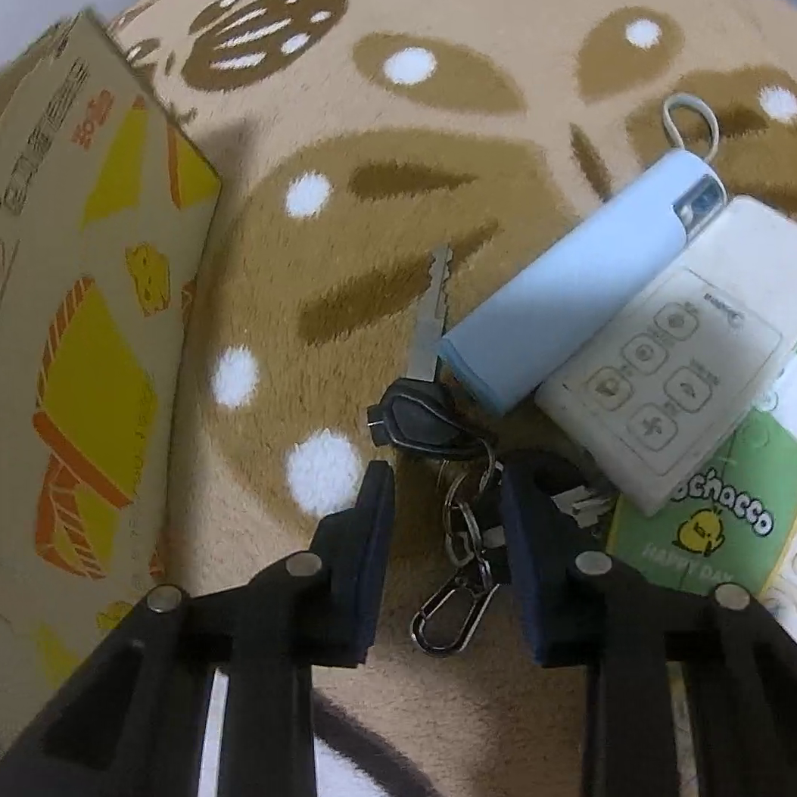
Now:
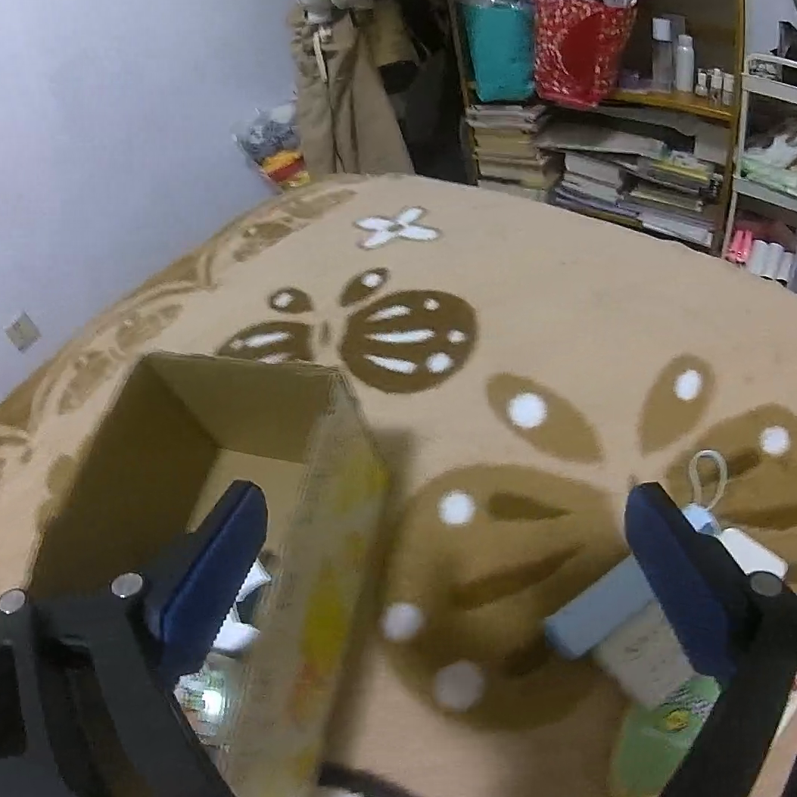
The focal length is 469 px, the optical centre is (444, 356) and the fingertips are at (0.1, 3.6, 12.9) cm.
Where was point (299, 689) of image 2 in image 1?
[62, 505]
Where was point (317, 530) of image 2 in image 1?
[35, 224]
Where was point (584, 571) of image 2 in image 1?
[506, 261]
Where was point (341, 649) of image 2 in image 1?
[158, 446]
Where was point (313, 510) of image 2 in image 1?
[24, 191]
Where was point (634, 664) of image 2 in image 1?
[617, 419]
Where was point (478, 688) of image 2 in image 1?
[349, 472]
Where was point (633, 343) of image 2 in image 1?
out of view
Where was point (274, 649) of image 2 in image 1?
out of view
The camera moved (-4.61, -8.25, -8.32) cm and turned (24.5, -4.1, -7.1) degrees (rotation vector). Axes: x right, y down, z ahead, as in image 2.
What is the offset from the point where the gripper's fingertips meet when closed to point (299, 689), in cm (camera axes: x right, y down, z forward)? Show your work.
Same point in image 1: (62, 505)
Lens distortion: too large to triangulate
Depth by eye ~ 16.1 cm
Right of the camera ~ -6.4 cm
Down from the camera ~ 14.7 cm
From the fingertips = (right, down, depth) - fingertips = (-6.4, 14.7, 16.1) - (0.1, 3.6, 12.9) = (-6.5, 11.1, 3.2) cm
If I closed now, would that point be between the fingertips? no
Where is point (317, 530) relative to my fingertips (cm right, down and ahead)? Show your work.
Same point in image 1: (35, 224)
Lens distortion: too large to triangulate
Depth by eye ~ 18.7 cm
Right of the camera ~ -5.5 cm
Down from the camera ~ 7.5 cm
From the fingertips = (right, down, depth) - fingertips = (-5.5, 7.5, 18.7) - (0.1, 3.6, 12.9) = (-5.6, 3.9, 5.8) cm
If I closed now, would that point be between the fingertips? no
